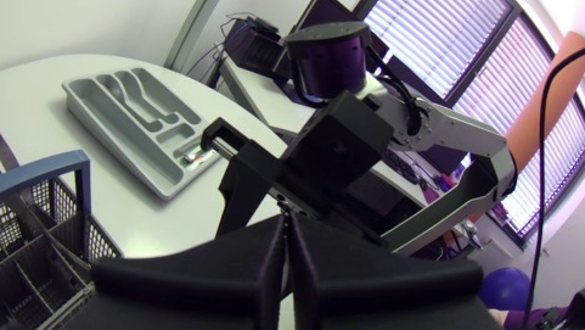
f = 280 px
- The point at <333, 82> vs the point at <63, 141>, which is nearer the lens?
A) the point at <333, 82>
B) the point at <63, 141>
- A)
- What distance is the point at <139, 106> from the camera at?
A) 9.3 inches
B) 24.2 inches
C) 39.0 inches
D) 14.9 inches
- B)
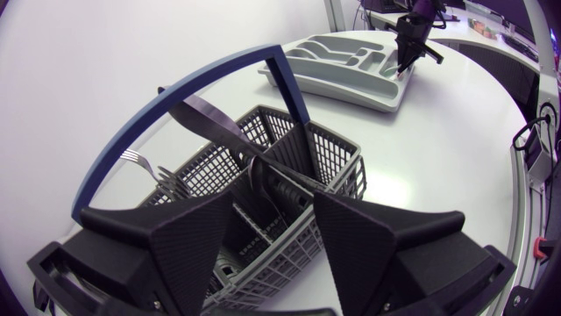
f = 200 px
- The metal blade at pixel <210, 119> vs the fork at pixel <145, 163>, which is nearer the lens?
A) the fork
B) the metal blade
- B)
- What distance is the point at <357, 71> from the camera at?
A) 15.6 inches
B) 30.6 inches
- A)
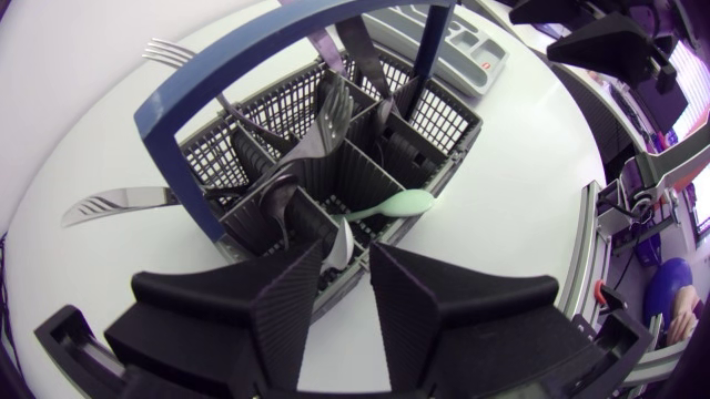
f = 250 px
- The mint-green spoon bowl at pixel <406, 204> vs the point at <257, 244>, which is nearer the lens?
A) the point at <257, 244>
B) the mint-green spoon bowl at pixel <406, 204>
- B)
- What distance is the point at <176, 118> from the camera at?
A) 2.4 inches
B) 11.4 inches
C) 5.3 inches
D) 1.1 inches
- A)
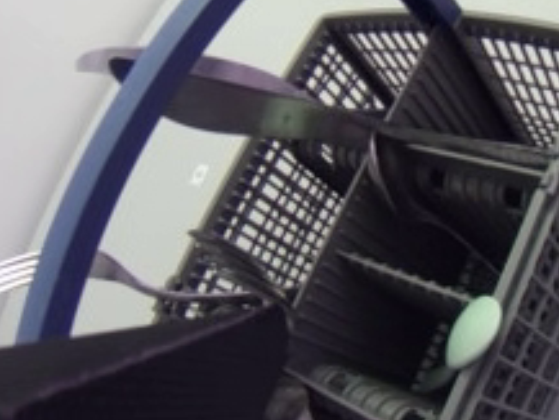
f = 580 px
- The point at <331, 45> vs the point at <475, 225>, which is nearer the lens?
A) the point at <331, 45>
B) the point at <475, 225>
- B)
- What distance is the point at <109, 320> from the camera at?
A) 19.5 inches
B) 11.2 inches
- A)
